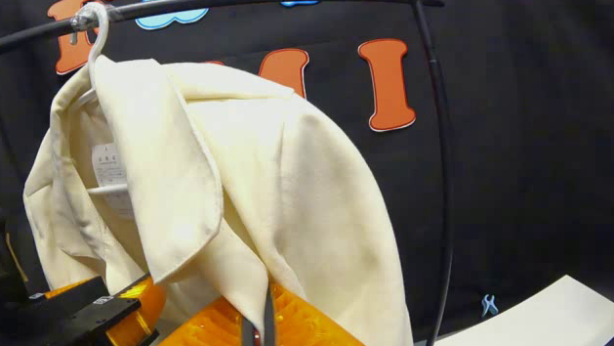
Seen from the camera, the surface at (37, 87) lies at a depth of 725 millimetres.
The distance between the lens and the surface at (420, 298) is 1119 millimetres.
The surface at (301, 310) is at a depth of 115 millimetres.
